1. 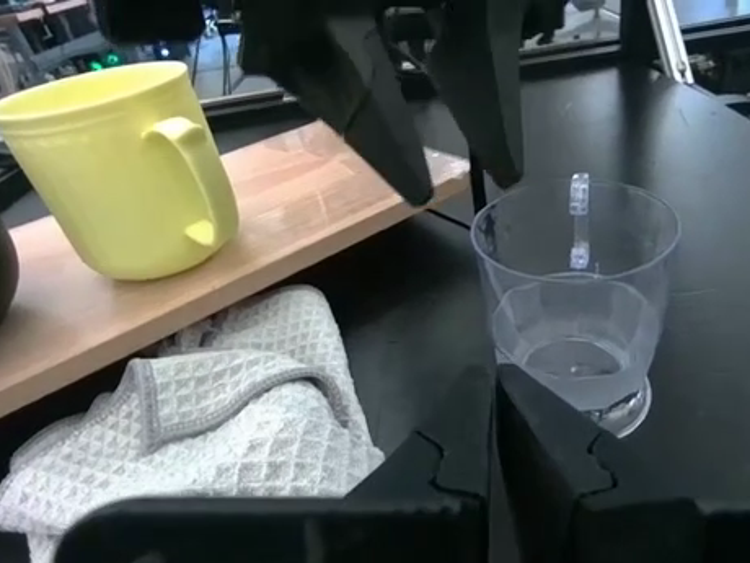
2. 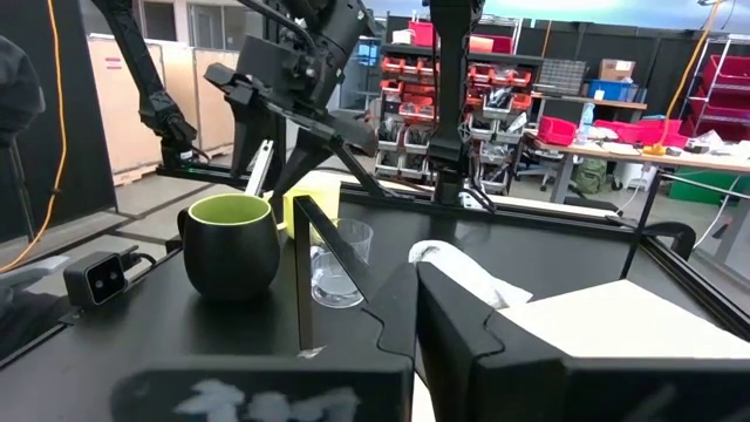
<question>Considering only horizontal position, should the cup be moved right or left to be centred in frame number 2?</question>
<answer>Right</answer>
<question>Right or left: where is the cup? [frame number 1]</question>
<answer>Right</answer>
